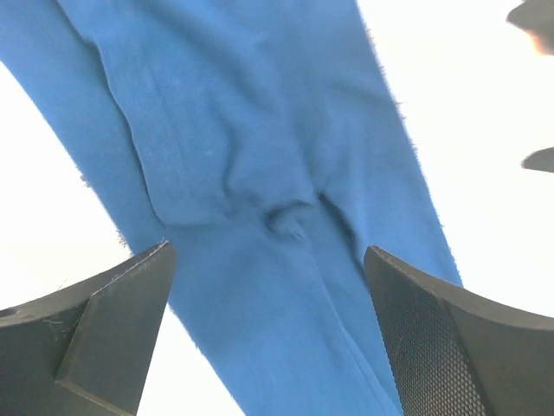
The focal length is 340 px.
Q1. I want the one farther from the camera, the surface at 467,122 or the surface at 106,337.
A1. The surface at 467,122

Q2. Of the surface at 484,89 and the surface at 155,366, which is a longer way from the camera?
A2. The surface at 484,89

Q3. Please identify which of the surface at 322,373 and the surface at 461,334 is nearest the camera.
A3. The surface at 461,334

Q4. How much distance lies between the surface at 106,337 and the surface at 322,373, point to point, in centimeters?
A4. 20.5 centimetres

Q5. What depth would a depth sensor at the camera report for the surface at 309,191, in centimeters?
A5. 23.7 centimetres

